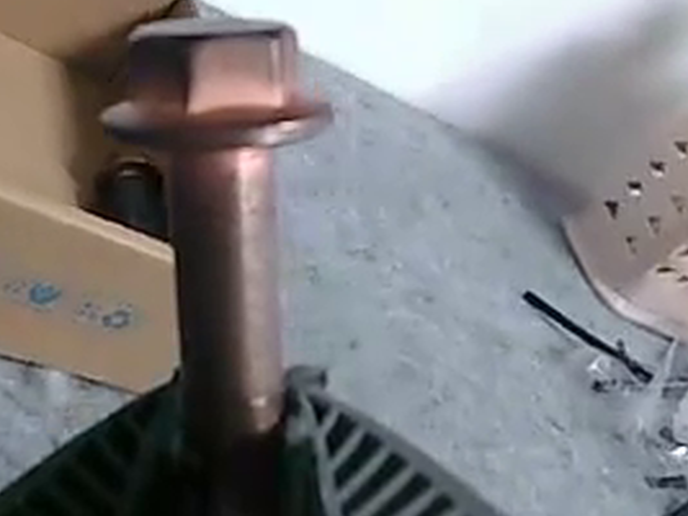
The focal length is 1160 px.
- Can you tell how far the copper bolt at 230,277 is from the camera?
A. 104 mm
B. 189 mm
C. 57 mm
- A
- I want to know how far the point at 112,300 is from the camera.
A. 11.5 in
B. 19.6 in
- A
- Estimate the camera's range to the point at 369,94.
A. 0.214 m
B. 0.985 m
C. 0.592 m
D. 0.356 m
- C
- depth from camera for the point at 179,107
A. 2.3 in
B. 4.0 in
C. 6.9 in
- B
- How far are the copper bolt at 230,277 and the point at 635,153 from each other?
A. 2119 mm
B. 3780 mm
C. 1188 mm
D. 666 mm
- D
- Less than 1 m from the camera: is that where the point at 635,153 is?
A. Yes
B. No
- A
